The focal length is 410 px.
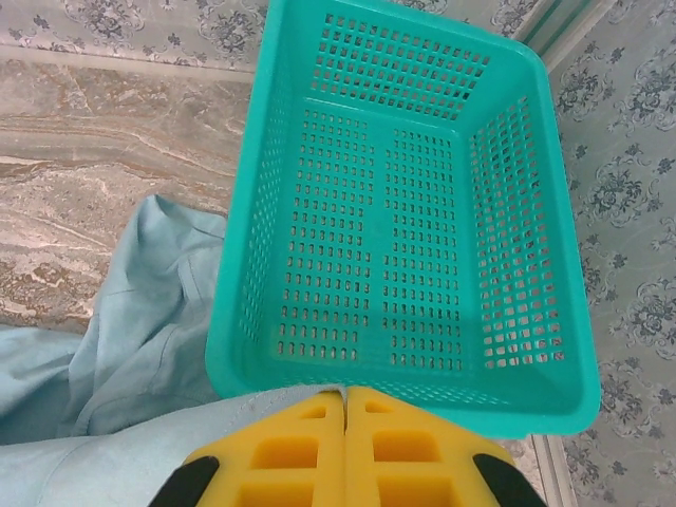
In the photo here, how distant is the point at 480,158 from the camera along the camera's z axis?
1.432ft

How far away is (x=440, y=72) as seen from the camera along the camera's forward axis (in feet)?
1.355

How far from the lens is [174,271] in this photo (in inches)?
13.17

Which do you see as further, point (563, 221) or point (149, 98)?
point (149, 98)

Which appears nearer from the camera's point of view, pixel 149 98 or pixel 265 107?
pixel 265 107

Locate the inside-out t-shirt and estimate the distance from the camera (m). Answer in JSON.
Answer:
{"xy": [137, 306], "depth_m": 0.294}

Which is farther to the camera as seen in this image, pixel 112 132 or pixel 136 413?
pixel 112 132

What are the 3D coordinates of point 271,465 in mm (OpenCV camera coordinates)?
(-12, 37, 73)

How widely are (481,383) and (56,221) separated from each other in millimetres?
382

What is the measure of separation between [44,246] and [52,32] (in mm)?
217

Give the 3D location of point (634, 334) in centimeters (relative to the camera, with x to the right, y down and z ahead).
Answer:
(25.3, 6.9, 35.0)

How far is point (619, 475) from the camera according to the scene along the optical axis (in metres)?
0.362

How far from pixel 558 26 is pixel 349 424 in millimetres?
474

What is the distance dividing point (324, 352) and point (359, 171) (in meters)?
0.186

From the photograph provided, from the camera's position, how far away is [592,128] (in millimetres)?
392

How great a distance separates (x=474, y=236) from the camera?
41.8 cm

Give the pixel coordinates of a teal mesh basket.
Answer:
(254, 243)

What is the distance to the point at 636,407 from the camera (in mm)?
348

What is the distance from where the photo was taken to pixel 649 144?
33.9 cm
